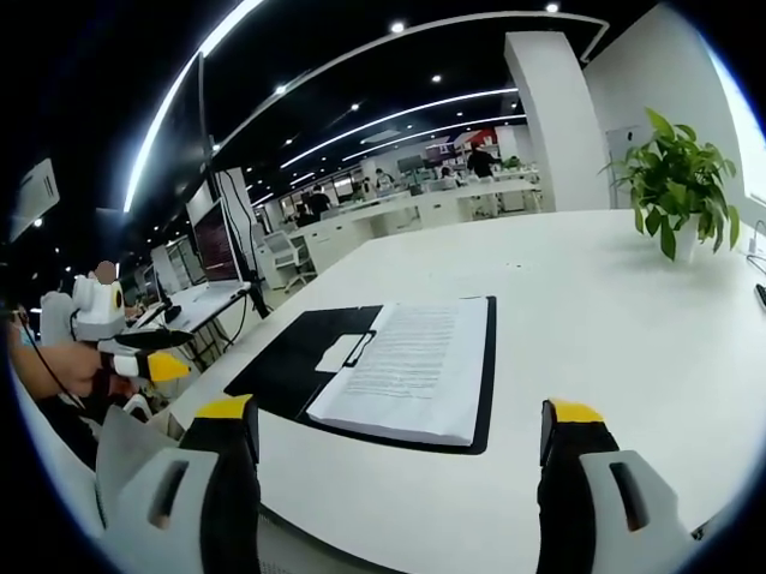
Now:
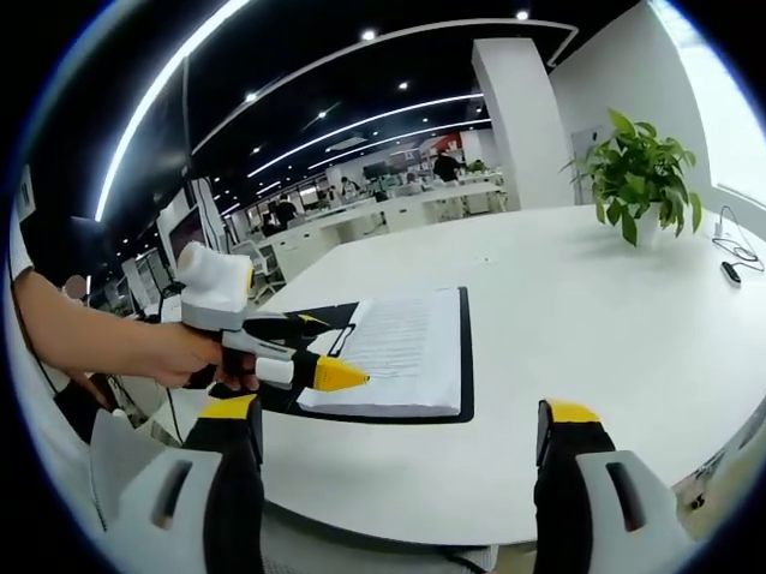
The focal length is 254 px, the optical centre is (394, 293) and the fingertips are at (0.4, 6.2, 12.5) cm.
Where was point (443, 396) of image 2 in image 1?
[456, 425]
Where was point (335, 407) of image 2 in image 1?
[345, 423]
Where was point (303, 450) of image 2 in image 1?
[308, 459]
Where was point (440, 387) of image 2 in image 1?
[454, 413]
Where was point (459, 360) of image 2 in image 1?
[479, 382]
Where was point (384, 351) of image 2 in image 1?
[401, 366]
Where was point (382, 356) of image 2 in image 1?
[398, 371]
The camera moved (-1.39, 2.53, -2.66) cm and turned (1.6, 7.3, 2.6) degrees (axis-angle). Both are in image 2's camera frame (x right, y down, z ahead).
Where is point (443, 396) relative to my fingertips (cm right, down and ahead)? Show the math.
Same point in image 1: (456, 425)
Lens distortion: too large to triangulate
Depth by eye ≈ 26.3 cm
Right of the camera ≈ 5.5 cm
Down from the camera ≈ 11.5 cm
Offset = (right, down, depth) − fingertips = (5.5, 11.5, 26.3) − (0.4, 6.2, 12.5) = (5.1, 5.3, 13.8) cm
Would the fingertips close on that exact spot? no
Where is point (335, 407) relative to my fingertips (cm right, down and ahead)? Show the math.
Same point in image 1: (345, 423)
Lens distortion: too large to triangulate
Depth by eye ≈ 29.2 cm
Right of the camera ≈ -7.4 cm
Down from the camera ≈ 14.4 cm
Offset = (right, down, depth) − fingertips = (-7.4, 14.4, 29.2) − (0.4, 6.2, 12.5) = (-7.8, 8.2, 16.7) cm
Would the fingertips close on that exact spot? no
